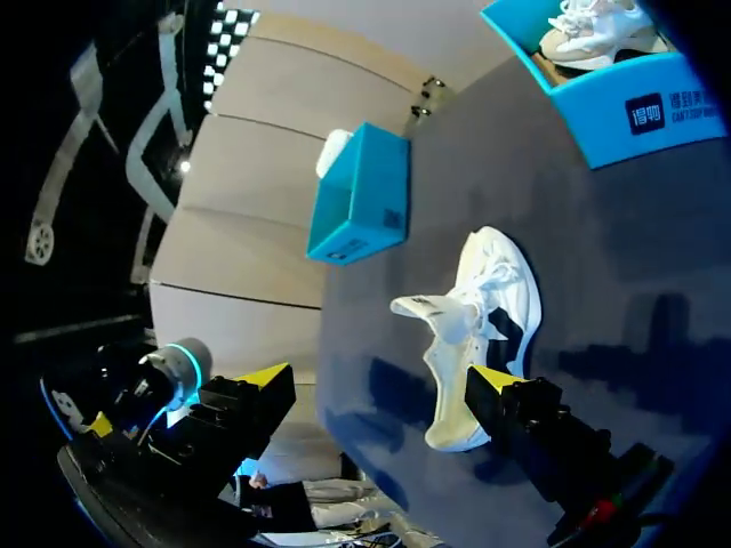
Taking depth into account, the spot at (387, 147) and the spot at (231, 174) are 163.7 cm apart.
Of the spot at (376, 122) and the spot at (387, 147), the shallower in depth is the spot at (387, 147).
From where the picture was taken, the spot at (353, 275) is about 76.8 cm away.
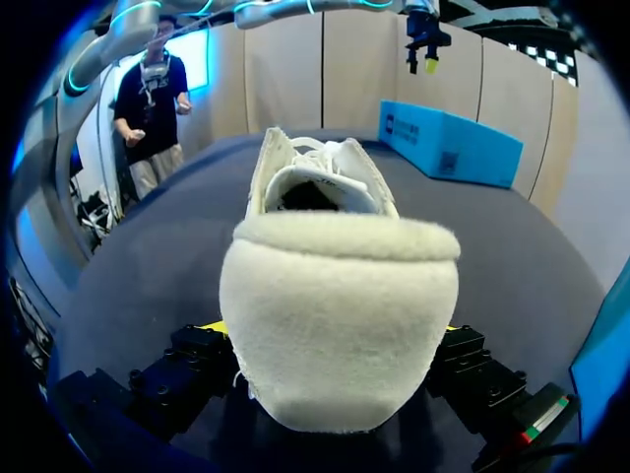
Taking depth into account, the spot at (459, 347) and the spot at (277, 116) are 186.1 cm apart.
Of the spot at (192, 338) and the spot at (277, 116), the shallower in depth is the spot at (192, 338).
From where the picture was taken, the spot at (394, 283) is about 4.2 cm away.
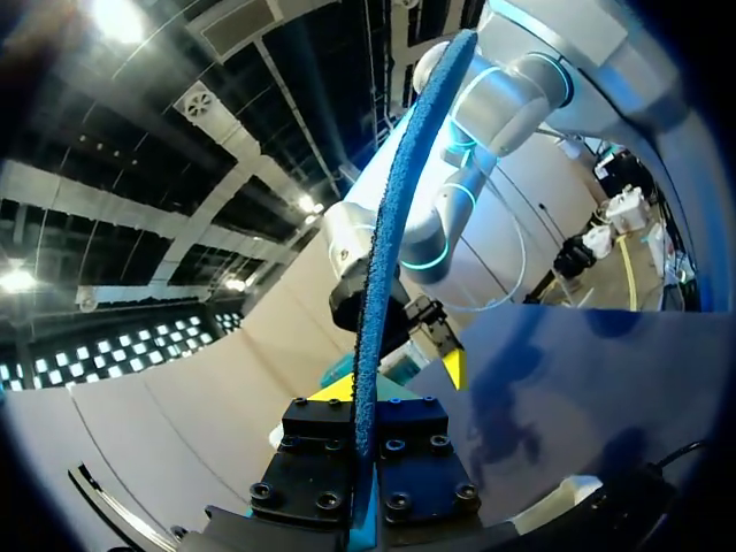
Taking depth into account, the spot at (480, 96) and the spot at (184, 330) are 668.6 cm apart.
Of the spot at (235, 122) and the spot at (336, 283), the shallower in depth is the spot at (336, 283).
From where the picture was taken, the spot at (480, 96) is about 21.6 cm away.
